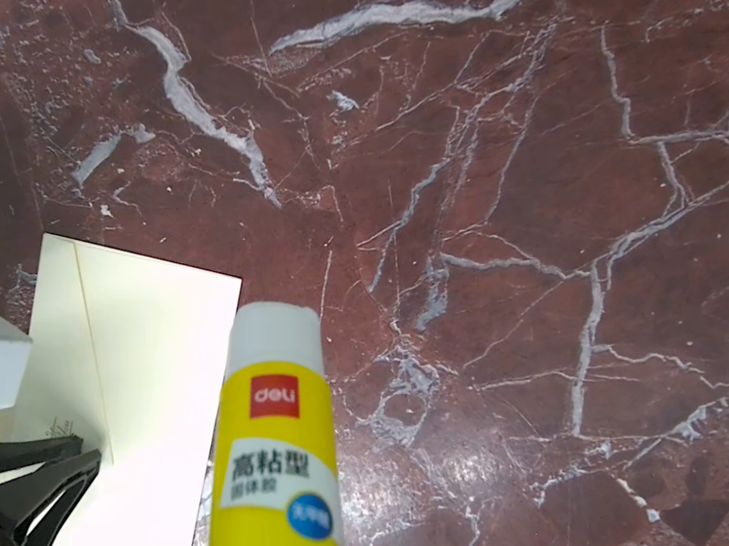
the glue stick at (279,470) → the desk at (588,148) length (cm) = 24.8
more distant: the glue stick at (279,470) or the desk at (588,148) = desk
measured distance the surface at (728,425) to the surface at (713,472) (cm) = 2.4
